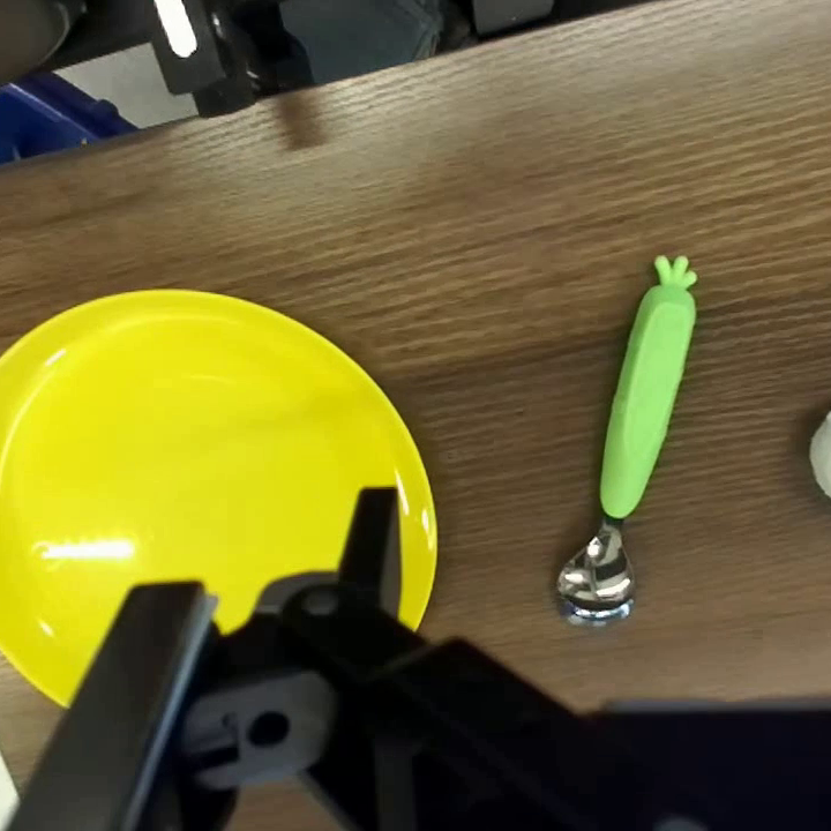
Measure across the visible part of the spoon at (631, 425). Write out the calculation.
Actual span ≈ 14.5 cm
Endpoints: (588, 622), (669, 258)
Span in the image = √((669 − 588)² + (622 − 258)²) = 373 px
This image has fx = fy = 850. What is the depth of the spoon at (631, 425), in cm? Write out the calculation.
Depth = focal length × actual span / span in the image = 850 × 14.5 / 373 = 33.0 cm
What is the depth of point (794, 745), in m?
0.085
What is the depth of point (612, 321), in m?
0.313
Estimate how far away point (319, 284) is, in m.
0.314
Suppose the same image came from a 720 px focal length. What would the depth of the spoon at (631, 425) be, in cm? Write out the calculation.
Depth = focal length × actual span / span in the image = 720 × 14.5 / 373 = 28.0 cm
